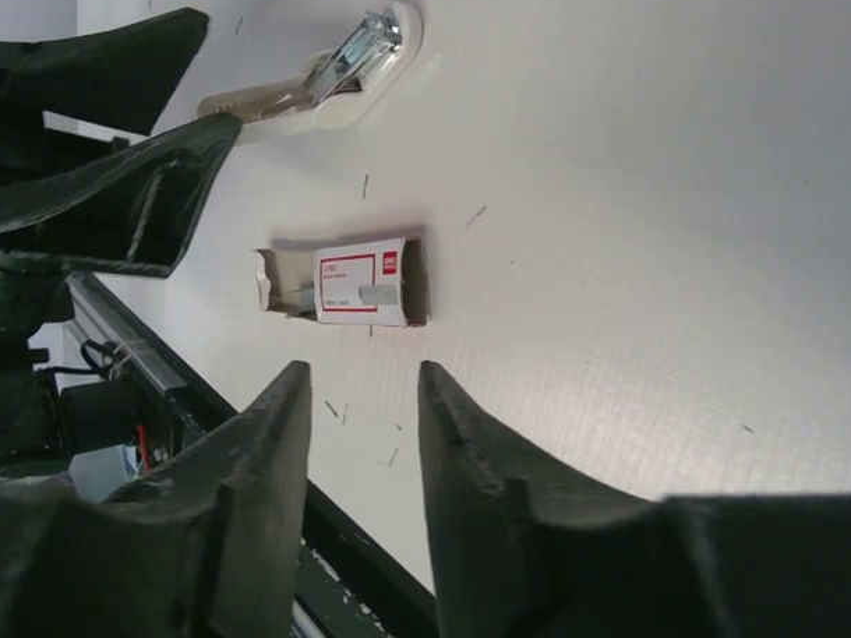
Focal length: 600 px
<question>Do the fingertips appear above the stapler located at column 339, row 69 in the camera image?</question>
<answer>no</answer>
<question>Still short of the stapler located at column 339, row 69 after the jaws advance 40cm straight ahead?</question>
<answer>no</answer>
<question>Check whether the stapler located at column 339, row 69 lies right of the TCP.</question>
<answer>no</answer>
